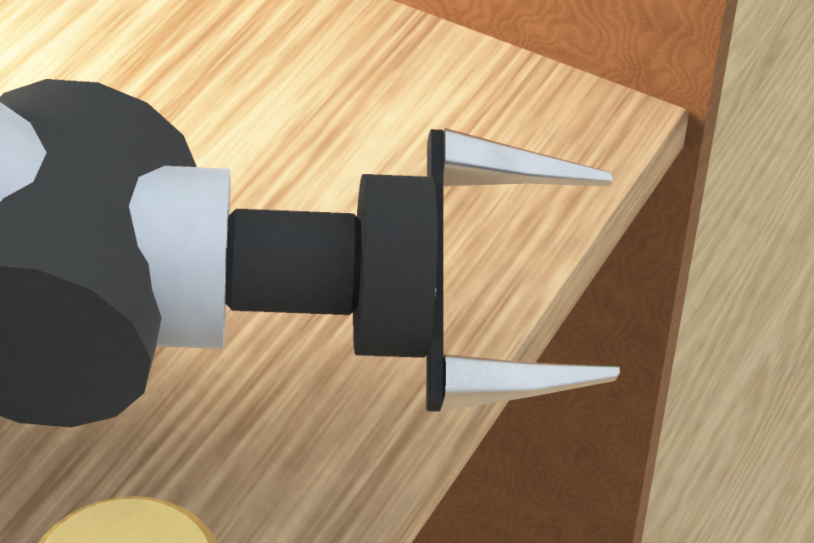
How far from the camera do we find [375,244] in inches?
29.18

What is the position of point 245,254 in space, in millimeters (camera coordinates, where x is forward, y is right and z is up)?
(753, -66, 7)

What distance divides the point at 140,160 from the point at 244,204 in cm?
19.7

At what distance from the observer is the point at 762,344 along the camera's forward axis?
5.793 feet

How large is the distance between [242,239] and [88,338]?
77mm

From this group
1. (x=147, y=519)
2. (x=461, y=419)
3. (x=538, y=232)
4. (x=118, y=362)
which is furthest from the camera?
(x=538, y=232)

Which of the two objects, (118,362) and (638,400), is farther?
(638,400)

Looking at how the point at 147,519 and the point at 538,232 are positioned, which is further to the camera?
the point at 538,232

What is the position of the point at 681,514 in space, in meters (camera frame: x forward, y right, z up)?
(1.630, 0.244, -0.216)

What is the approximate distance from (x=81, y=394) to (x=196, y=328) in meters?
0.054

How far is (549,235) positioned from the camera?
3.074 ft

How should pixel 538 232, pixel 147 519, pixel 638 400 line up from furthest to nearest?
pixel 638 400 → pixel 538 232 → pixel 147 519

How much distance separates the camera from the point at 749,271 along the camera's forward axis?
6.009ft

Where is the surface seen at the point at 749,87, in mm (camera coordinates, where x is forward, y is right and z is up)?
(2018, 377, 202)

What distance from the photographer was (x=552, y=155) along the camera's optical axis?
97.7cm

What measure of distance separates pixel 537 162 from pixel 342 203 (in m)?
0.179

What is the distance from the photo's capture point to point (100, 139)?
0.749 metres

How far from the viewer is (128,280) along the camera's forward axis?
2.364ft

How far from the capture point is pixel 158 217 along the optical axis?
737 mm

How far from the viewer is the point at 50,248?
0.704m

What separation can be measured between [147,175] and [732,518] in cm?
99.4

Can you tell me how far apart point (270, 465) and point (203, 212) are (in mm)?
149
